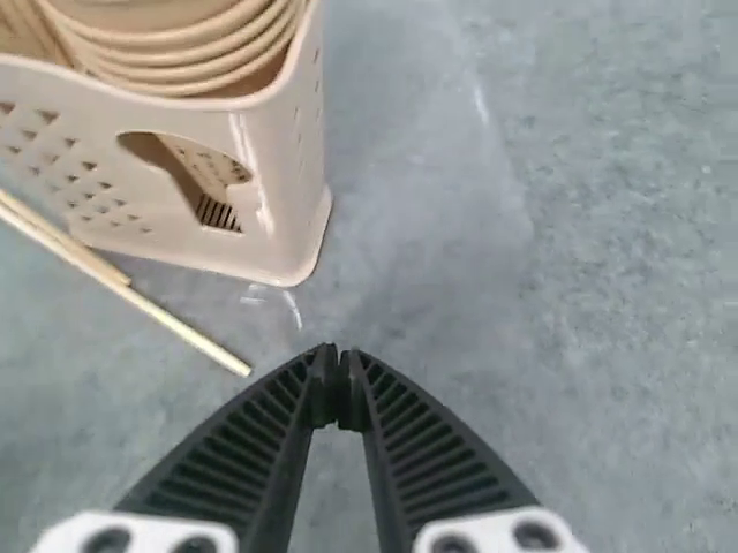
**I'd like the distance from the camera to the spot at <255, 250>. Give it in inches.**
10.2 inches, roughly.

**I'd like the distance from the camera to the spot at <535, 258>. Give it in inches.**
12.4 inches, roughly.

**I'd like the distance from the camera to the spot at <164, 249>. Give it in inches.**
11.3 inches, roughly.

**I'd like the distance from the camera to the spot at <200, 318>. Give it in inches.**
11.4 inches, roughly.

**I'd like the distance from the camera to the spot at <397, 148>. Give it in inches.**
13.4 inches, roughly.

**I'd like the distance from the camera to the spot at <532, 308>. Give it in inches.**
12.0 inches, roughly.

